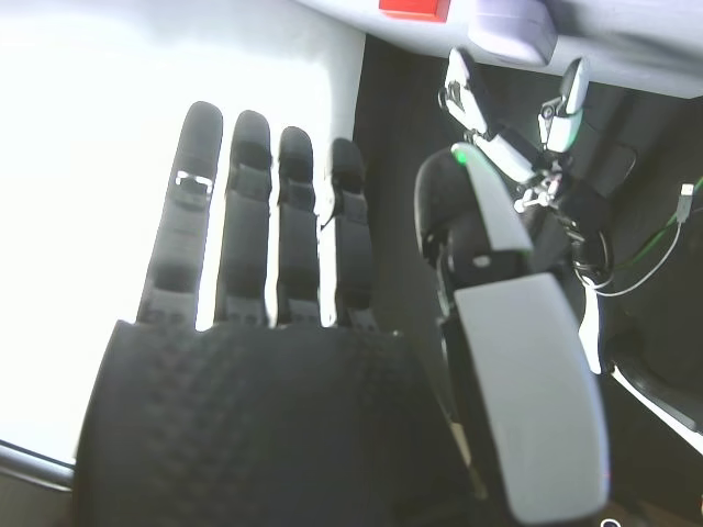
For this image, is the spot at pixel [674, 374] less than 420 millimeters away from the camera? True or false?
False
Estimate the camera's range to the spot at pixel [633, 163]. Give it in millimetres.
Approximately 742 millimeters
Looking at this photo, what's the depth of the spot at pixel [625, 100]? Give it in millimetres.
Approximately 698 millimeters
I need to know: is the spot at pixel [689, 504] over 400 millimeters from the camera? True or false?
True
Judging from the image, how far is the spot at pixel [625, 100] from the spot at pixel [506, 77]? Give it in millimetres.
Approximately 250 millimeters
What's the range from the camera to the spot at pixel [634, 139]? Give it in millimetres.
Approximately 725 millimeters
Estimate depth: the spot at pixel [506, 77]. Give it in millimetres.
Approximately 743 millimeters
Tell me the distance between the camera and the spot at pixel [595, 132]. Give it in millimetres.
Approximately 736 millimeters
